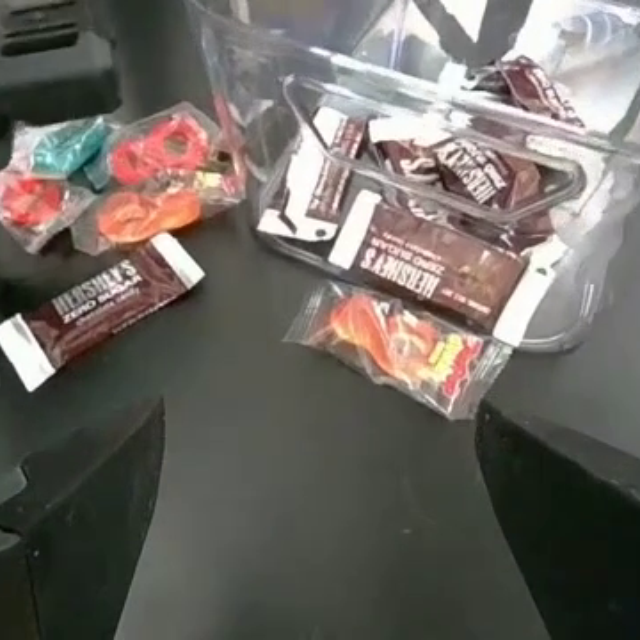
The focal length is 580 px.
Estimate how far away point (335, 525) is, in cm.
18.8
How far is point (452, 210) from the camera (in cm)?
21.2
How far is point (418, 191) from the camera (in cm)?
21.7
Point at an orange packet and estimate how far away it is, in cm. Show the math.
Position in the image: (400, 344)
Edge pixels: (306, 298), (489, 387)
Size in pixels = sqrt((489 - 306)^2 + (387 - 298)^2) = 203 px
Real size ≈ 7.4 cm
Depth = focal length * real size / size in pixels = 580 * 7.4 / 203 = 21.1 cm
